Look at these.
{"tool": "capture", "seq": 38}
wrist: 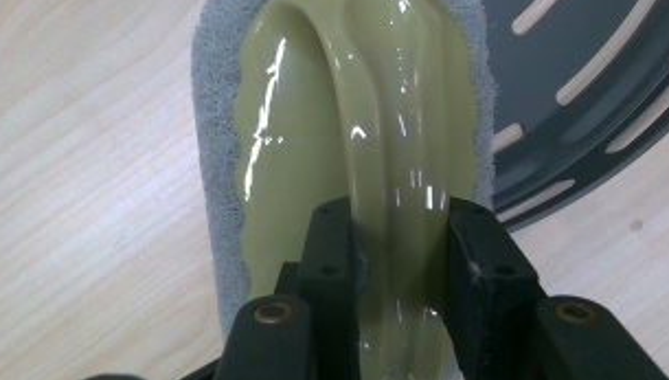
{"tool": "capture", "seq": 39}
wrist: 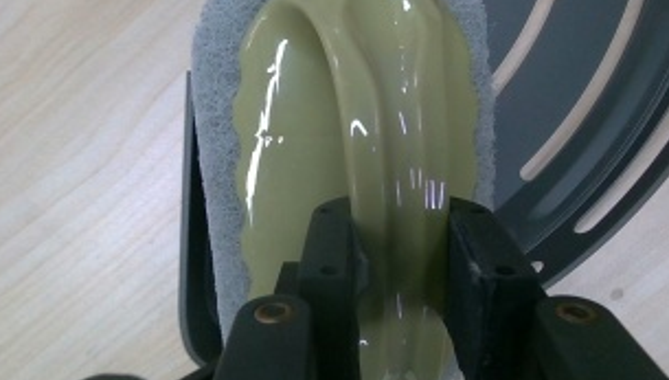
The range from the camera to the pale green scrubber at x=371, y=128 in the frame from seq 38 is 9 cm.
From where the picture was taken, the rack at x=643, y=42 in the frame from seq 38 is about 23 cm away.
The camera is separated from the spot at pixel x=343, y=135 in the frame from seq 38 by 10 cm.
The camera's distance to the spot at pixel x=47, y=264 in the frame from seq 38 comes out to 23 cm.
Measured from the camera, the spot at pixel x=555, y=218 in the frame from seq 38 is 24 cm away.
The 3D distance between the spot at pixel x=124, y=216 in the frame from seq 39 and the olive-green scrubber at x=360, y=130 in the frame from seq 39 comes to 17 cm.
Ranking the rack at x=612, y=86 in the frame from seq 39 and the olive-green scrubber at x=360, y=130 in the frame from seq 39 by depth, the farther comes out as the rack.
